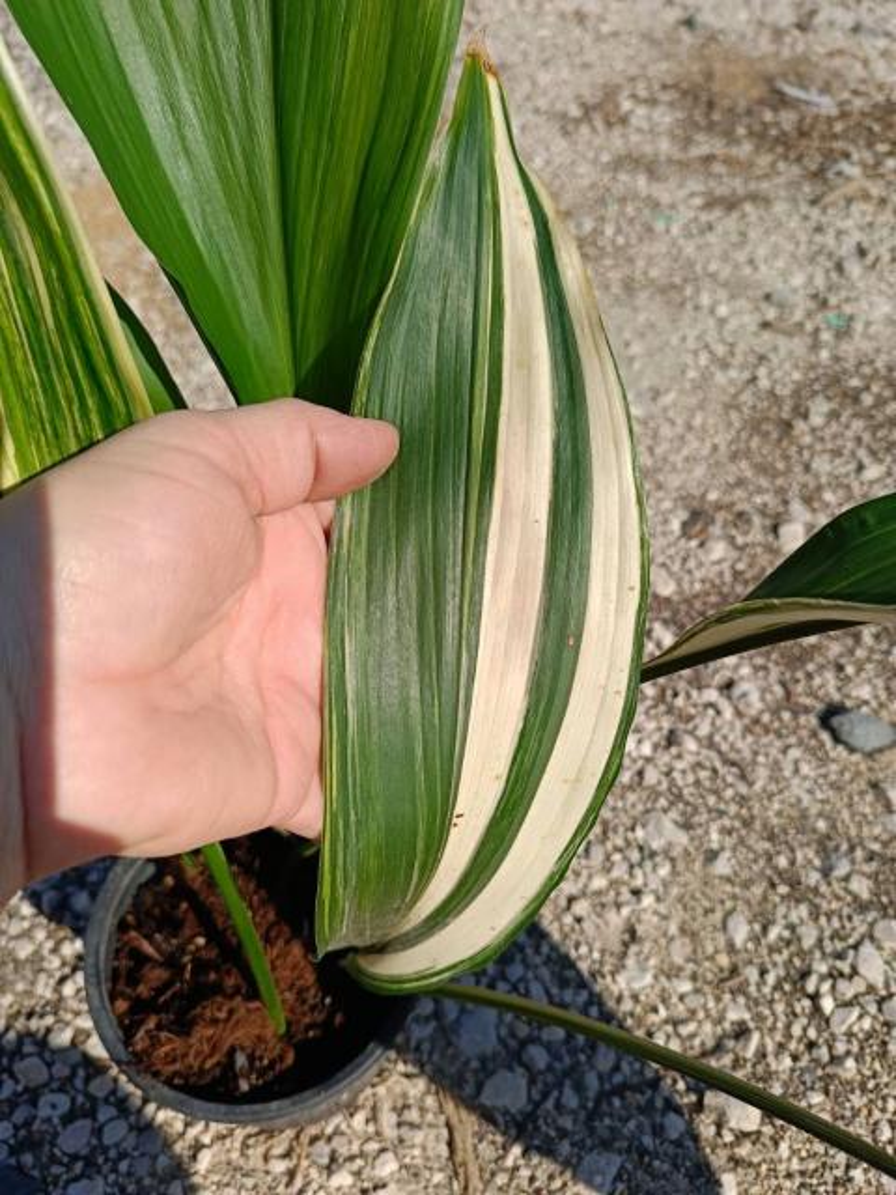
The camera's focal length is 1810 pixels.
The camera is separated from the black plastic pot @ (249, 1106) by 792 millimeters.
